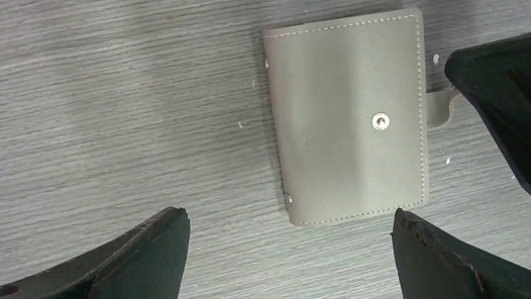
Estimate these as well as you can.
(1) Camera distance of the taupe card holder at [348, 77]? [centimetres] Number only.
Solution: 19.9
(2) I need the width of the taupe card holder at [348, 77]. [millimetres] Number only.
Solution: 80
